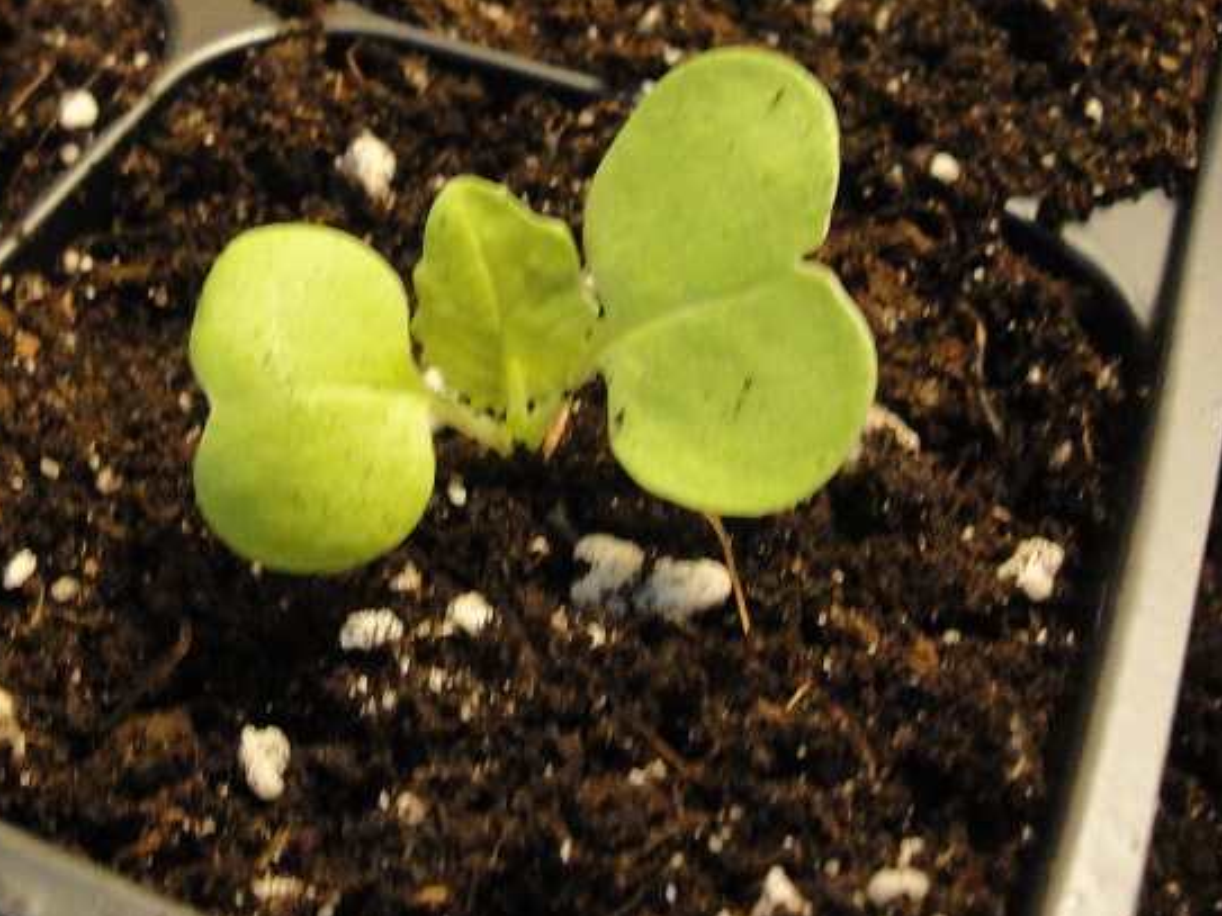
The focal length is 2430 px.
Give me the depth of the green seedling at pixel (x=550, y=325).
Its depth is about 10.9 centimetres.

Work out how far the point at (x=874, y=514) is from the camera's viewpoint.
I'd estimate 11.4 centimetres.

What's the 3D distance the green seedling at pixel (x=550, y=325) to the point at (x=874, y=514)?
Somewhere around 1.8 centimetres.

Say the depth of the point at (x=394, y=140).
Depth: 13.3 centimetres.

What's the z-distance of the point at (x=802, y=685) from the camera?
10.7 centimetres, roughly.

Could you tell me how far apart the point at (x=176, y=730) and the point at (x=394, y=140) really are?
Roughly 3.9 centimetres.

